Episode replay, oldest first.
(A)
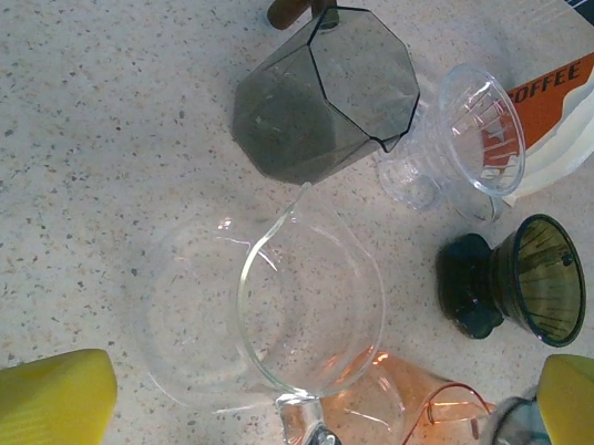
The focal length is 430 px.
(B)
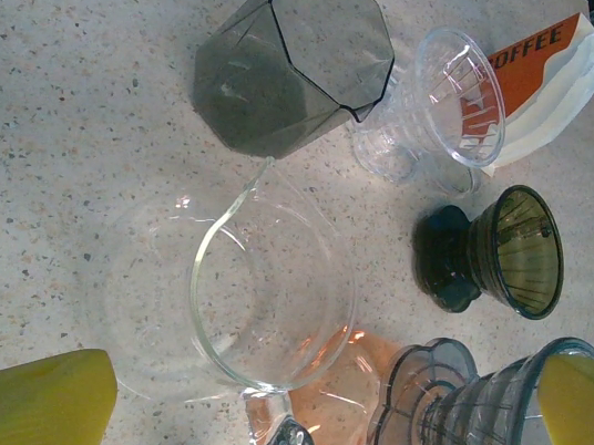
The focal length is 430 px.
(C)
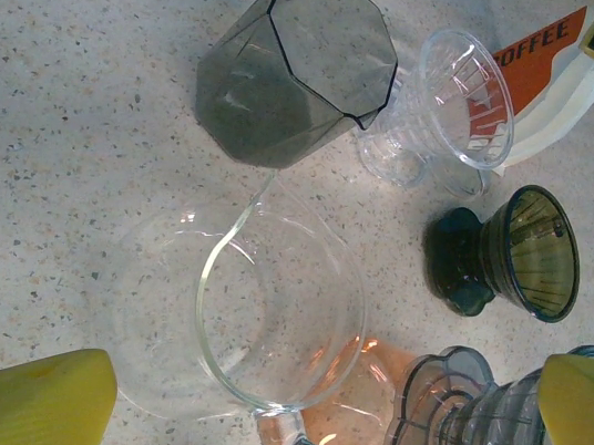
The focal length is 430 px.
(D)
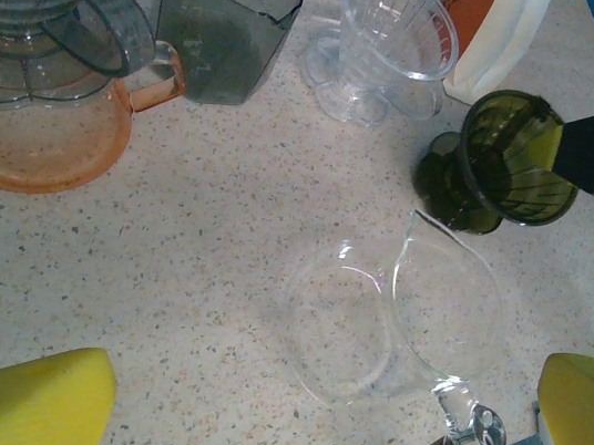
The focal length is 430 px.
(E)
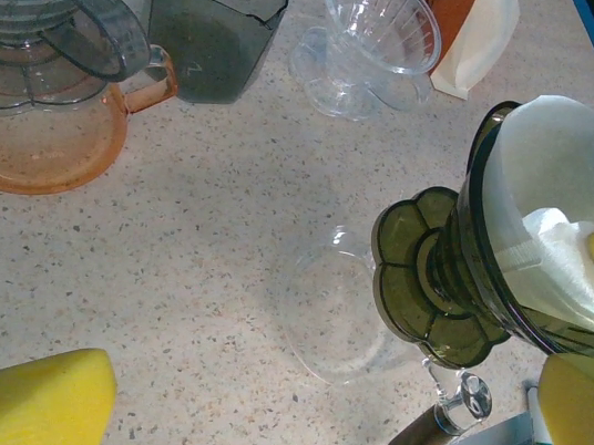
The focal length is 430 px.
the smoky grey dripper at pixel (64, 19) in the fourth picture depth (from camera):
170 mm
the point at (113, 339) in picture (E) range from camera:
257 mm
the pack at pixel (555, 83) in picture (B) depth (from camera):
381 mm
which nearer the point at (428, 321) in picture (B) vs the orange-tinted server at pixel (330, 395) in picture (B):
The orange-tinted server at pixel (330, 395) in picture (B)
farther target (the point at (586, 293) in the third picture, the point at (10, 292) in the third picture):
The point at (586, 293) in the third picture
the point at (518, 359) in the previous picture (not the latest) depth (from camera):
364 mm
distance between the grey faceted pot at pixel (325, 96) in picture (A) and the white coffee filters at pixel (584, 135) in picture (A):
318 mm
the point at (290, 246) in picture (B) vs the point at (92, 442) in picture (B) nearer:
The point at (92, 442) in picture (B)
